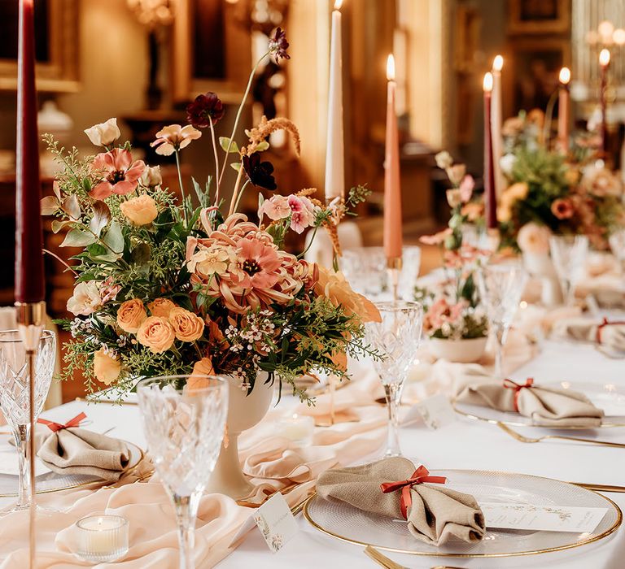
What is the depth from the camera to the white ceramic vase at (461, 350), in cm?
204.7
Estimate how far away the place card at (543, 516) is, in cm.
107.3
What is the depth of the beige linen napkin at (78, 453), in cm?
129.0
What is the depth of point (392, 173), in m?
1.719
